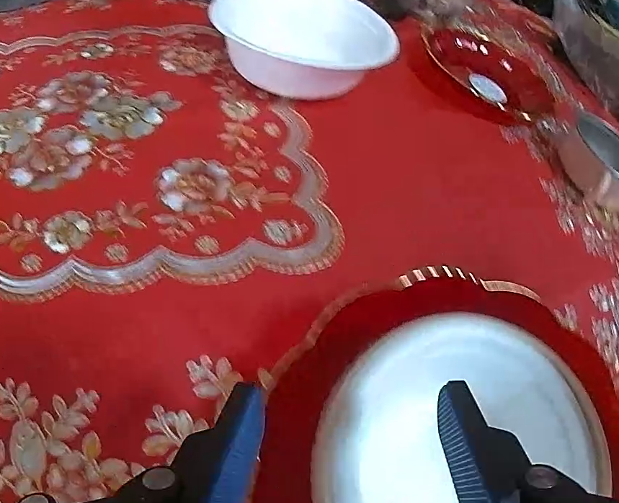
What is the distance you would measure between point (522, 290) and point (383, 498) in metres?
0.132

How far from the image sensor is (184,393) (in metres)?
0.200

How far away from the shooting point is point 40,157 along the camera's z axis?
260mm

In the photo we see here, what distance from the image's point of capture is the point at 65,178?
254mm

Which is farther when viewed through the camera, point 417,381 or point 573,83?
point 573,83

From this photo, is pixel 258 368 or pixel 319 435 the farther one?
pixel 258 368

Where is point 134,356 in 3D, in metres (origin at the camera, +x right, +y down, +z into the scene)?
(-0.088, 0.050, 0.204)

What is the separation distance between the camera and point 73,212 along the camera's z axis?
242mm

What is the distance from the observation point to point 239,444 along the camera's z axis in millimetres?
96

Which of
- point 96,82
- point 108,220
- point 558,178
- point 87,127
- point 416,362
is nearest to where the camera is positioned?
point 416,362

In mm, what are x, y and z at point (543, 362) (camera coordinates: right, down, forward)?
(113, 53, 188)

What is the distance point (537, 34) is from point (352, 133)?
55.7 cm

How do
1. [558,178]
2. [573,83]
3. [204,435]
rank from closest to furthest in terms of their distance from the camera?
[204,435]
[558,178]
[573,83]

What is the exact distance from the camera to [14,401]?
175 millimetres

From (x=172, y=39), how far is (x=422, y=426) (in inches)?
14.80

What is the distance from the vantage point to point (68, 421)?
17.7 cm

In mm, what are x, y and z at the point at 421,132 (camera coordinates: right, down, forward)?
(93, -102, 361)

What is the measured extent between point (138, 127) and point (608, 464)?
35.4 cm

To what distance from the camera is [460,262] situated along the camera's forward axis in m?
0.286

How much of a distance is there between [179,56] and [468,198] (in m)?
0.272

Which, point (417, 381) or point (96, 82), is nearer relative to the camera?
point (417, 381)

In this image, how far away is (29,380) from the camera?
183 mm

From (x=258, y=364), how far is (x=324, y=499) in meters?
0.089
